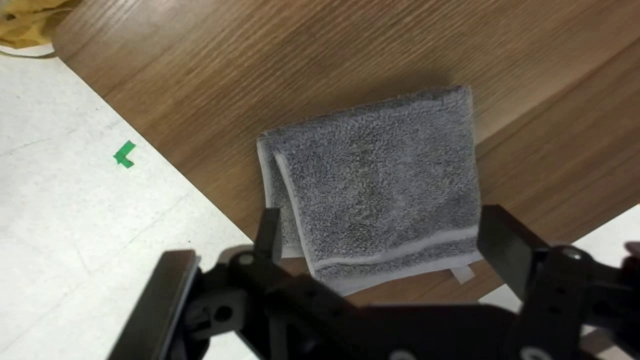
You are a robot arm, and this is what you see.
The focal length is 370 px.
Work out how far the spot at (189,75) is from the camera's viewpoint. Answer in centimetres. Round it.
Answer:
28 centimetres, roughly.
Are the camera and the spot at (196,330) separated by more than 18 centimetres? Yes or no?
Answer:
No.
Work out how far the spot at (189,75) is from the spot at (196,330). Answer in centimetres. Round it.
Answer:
Roughly 22 centimetres in a straight line.
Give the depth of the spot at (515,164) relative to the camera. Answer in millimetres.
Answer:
About 333 millimetres.
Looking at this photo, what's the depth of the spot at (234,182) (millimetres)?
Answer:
I'd say 320 millimetres.
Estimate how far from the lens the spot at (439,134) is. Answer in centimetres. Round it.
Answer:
About 30 centimetres from the camera.
